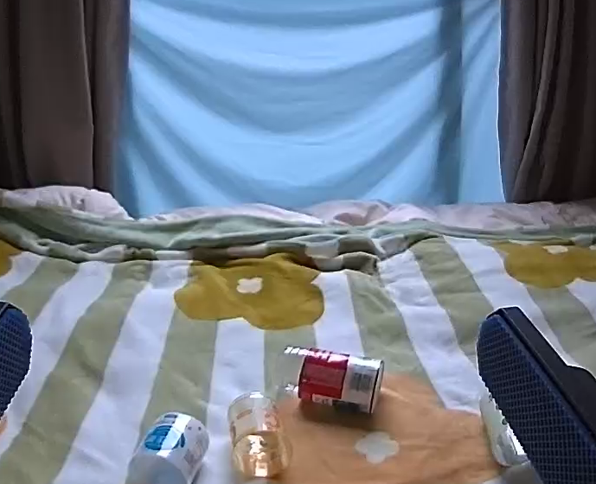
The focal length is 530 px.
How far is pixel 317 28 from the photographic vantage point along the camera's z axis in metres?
1.246

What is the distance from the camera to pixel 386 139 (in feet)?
4.408

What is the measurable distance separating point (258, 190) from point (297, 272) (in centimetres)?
45.1

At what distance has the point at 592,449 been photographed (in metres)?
0.074

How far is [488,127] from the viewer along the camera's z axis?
1.385 metres

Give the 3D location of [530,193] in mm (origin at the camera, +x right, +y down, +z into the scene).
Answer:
(644, -117, 1381)

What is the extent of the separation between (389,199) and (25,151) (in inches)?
34.90

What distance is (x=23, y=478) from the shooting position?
430mm

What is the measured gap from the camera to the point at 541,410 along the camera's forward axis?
9.1 centimetres

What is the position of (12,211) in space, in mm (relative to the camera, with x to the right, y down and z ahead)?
(-523, -44, 887)

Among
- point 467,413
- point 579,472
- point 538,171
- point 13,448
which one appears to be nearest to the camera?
point 579,472

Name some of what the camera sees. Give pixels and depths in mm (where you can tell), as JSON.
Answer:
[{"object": "red-labelled cup", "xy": [337, 380], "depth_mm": 578}, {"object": "amber clear cup", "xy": [258, 436]}, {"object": "blue-and-white cup", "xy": [171, 454], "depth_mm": 442}]

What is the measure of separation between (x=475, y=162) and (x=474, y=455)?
104.3cm

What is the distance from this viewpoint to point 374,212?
1.176m

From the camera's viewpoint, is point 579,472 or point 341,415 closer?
point 579,472

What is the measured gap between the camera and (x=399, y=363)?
679mm

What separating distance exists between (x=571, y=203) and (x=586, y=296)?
630 mm

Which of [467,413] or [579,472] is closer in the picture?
[579,472]
